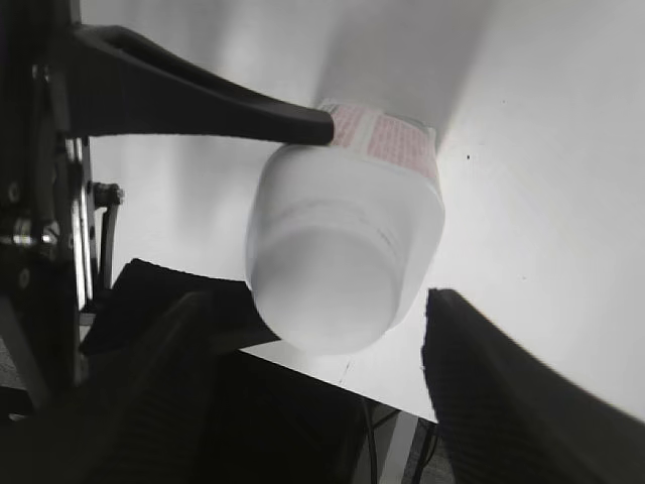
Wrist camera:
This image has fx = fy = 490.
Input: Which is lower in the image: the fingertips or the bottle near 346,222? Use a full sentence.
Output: The fingertips are lower in the image.
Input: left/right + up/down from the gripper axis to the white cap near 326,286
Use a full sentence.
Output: Lining the jaws up with the white cap near 326,286 requires a translation of 0.002 m to the right and 0.009 m up.
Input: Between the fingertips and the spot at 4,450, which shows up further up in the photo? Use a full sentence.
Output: In the photo, the fingertips appear further up.
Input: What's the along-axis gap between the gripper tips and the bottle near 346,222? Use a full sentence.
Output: In the pointing direction, the distance still to close between the jaws and the bottle near 346,222 is 0.012 m.
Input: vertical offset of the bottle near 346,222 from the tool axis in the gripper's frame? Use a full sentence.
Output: In the eye-in-hand camera, the up/down gap between the gripper's aim and the bottle near 346,222 is 0.023 m up.
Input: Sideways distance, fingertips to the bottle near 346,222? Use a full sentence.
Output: Laterally, the bottle near 346,222 lies away from the gripper tips by 0.007 m to the right.
